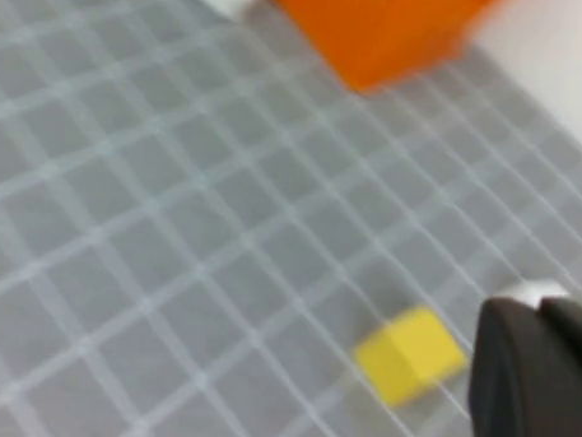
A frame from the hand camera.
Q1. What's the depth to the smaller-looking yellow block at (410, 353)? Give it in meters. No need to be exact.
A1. 0.41 meters

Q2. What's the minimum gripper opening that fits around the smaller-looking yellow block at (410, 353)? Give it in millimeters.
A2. 51 millimeters

